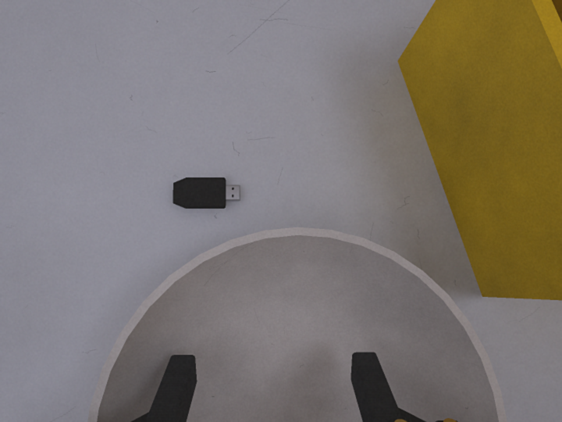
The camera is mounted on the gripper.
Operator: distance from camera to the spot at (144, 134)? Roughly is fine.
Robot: 20 cm
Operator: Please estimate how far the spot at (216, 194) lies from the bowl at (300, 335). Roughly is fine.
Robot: 8 cm
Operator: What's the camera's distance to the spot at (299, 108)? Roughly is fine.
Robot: 21 cm
